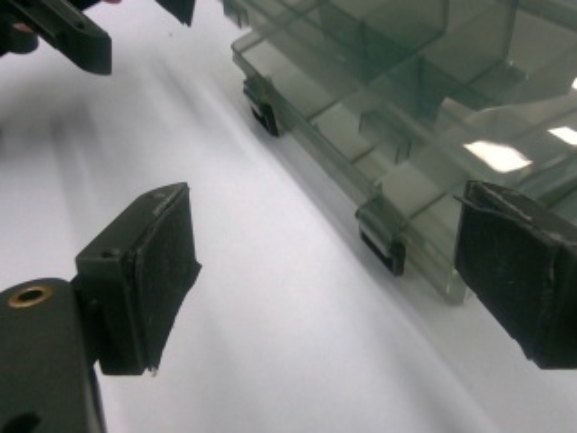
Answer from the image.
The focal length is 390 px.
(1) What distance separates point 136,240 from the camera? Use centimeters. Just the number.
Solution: 7
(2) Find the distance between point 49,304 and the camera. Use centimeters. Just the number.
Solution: 7
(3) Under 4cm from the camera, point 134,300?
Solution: nope
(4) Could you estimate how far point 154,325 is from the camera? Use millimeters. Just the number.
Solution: 79
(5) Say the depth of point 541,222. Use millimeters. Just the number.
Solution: 78
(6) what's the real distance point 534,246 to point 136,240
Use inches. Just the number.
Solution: 3
